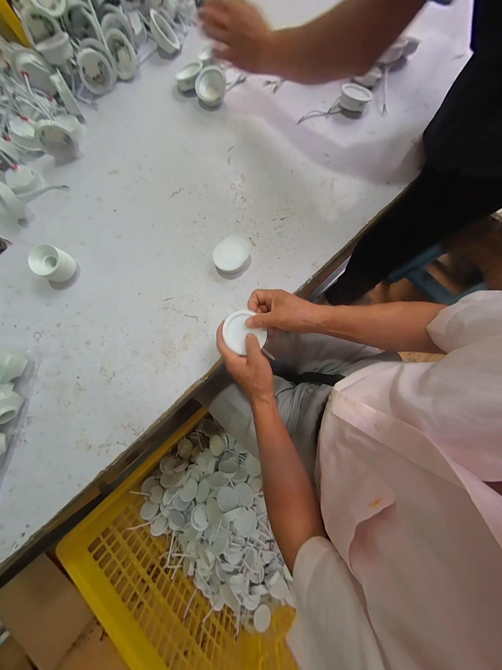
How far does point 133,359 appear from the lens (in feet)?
1.30

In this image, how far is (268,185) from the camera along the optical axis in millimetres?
463

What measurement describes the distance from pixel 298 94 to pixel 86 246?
0.59 m

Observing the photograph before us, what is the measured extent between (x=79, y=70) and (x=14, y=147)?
22.4 cm

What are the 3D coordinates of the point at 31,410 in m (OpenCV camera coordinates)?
(-0.391, 0.134, 0.383)

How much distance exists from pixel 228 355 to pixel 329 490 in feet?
0.75

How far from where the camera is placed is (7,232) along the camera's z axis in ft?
1.49

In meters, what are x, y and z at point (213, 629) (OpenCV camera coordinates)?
(-0.139, 1.082, 0.791)

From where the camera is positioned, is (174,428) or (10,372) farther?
(174,428)

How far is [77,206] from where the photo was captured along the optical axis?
465 millimetres

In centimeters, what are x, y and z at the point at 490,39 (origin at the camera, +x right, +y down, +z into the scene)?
(33.4, -41.2, 30.1)

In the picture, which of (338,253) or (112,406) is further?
(338,253)

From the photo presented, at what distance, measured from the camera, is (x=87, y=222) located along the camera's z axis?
45.7 centimetres

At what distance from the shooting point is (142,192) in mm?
470

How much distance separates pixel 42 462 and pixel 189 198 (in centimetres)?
56.6

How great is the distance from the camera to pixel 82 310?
1.381 feet

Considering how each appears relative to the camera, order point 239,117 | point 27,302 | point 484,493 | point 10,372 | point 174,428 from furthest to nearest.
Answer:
point 174,428 → point 239,117 → point 27,302 → point 10,372 → point 484,493

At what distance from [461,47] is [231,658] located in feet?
6.27

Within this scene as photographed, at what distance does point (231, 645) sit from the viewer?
78.5 cm

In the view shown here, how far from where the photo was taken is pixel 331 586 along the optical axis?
0.21 m

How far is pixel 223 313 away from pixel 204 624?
116.4cm

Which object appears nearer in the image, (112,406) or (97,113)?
(112,406)

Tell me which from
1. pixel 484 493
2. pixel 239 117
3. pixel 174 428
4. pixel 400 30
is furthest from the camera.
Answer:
pixel 174 428
